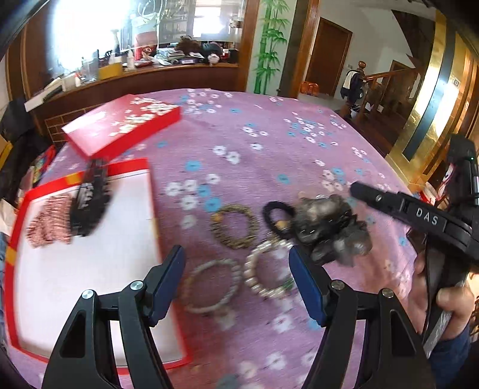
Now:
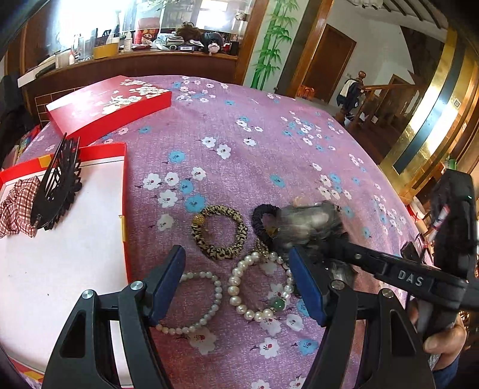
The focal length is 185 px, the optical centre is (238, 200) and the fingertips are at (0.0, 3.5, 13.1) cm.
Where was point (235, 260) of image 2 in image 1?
[249, 248]
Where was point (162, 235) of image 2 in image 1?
[187, 233]
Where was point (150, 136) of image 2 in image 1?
[167, 150]
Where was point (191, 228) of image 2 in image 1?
[211, 225]
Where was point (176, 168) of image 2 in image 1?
[193, 175]
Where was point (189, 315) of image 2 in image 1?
[213, 295]
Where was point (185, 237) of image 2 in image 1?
[206, 233]
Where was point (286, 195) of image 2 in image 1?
[292, 191]
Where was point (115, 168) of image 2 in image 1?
[138, 180]
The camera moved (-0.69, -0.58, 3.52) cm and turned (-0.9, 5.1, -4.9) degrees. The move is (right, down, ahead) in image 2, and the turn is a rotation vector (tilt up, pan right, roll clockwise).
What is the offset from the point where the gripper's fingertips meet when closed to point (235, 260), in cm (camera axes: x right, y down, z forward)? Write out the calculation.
Same point in image 1: (249, 248)
Lens distortion: small
With the camera's turn undone = (249, 248) rotated by (0.9, -5.1, 4.9) degrees = (229, 245)
Parallax in y = 245 - 260 = -15 px
Pixels from centre = 245 - 200 = 45 px
Depth = (focal length × move down - pixels from centre × move ahead) / parallax = (185 × (-0.58) - 45 × 3.52) / (-15) = (-107.3 - 158.4) / (-15) = -265.7 / (-15) = 17.7 cm
Right of the camera ≈ -0.3 cm
Down from the camera ≈ 6.0 cm
Offset = (right, down, depth) - fingertips = (-0.3, 6.0, 17.7) - (0.0, 3.5, 13.1) = (-0.3, 2.5, 4.6) cm
Would closing now pinch that exact spot? no
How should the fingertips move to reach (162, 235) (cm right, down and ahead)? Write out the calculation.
Same point in image 1: (187, 233)
Lens distortion: too large to triangulate
Estimated depth ≈ 16.7 cm
Right of the camera ≈ -7.3 cm
Down from the camera ≈ 3.5 cm
Offset = (right, down, depth) - fingertips = (-7.3, 3.5, 16.7) - (0.0, 3.5, 13.1) = (-7.3, 0.0, 3.6) cm
Would closing now pinch that exact spot? no
